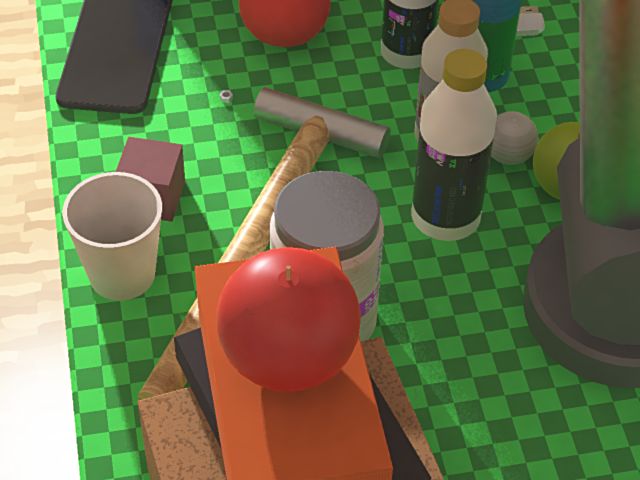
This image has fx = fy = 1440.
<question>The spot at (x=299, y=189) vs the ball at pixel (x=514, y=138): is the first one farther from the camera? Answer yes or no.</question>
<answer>No</answer>
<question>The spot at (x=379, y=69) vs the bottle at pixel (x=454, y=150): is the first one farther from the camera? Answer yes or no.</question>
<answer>Yes</answer>
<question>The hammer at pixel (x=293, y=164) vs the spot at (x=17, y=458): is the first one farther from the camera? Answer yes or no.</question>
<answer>No</answer>
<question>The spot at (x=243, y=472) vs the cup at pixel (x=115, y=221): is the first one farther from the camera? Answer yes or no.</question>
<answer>No</answer>
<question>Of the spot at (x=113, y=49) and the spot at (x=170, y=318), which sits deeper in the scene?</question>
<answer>The spot at (x=113, y=49), I'd say.</answer>
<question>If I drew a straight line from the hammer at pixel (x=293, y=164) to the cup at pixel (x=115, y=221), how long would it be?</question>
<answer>148 millimetres</answer>
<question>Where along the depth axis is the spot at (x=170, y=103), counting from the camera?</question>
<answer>That's 1205 millimetres.</answer>
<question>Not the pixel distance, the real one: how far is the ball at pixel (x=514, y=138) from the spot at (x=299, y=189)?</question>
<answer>Close to 233 millimetres.</answer>
